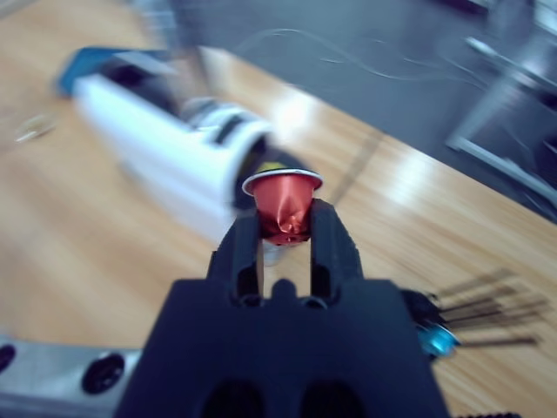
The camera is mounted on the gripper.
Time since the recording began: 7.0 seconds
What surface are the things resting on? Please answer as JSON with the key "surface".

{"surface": "light wooden tabletop"}

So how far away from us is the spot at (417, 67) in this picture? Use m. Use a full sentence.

In camera coordinates, the spot at (417, 67) has a depth of 2.00 m.

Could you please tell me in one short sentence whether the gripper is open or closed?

The gripper is closed around an object.

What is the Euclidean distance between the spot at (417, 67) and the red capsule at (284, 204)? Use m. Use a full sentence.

Measured point to point, the spot at (417, 67) and the red capsule at (284, 204) are 2.46 m apart.

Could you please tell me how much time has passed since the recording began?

7.0 seconds

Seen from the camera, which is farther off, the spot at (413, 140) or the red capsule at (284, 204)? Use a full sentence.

Of the spot at (413, 140) and the red capsule at (284, 204), the more remote from the camera is the spot at (413, 140).

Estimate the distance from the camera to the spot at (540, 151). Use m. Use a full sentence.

From the look of it, the spot at (540, 151) is 1.71 m from the camera.

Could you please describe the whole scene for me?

A dark gripper holds a shiny red capsule with a silvery rim in the middle of the view. Behind it, a blurry white and black appliance-like object rests on a light wooden surface. A dark object with thin prongs and a teal part is at the lower right, and a grey area with cables is visible at the top right.

